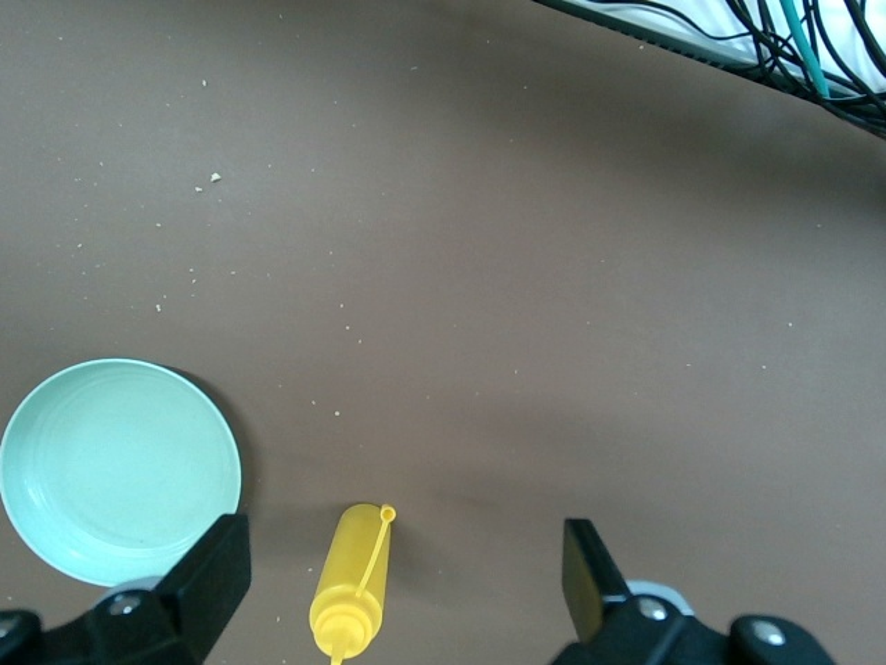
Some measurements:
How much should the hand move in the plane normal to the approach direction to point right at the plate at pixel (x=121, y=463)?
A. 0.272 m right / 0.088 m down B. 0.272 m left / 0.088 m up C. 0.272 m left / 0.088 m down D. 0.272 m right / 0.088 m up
C
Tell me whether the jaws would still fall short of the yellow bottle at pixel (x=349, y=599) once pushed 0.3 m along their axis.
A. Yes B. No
B
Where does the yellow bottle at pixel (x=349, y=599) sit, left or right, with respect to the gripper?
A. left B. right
A
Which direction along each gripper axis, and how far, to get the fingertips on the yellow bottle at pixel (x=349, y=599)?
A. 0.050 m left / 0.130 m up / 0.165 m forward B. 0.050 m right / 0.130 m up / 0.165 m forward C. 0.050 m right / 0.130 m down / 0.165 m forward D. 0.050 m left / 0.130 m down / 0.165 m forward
D
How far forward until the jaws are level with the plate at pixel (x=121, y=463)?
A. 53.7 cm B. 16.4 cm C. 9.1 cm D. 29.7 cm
D
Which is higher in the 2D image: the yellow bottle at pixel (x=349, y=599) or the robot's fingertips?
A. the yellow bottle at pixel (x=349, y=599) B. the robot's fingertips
B
